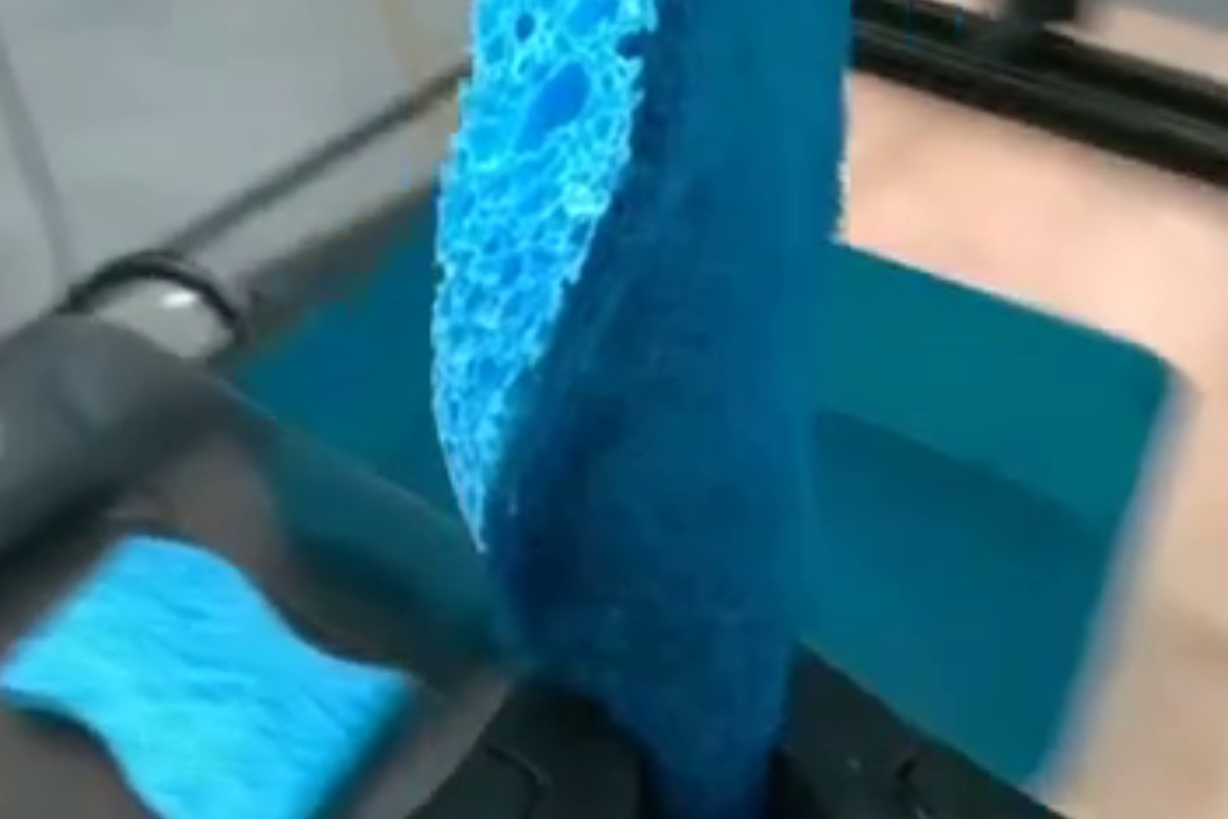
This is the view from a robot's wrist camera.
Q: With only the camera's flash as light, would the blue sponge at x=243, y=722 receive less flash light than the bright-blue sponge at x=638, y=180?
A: yes
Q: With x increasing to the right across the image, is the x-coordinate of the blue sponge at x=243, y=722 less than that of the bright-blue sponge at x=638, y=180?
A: yes
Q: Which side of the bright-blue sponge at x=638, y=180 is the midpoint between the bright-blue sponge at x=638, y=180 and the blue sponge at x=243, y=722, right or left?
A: left
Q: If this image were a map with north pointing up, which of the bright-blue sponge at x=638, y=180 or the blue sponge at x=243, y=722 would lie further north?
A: the bright-blue sponge
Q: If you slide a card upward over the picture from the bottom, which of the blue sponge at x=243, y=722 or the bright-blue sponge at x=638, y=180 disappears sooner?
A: the blue sponge
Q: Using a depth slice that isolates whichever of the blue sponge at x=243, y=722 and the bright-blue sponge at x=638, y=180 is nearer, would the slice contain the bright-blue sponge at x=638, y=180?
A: yes
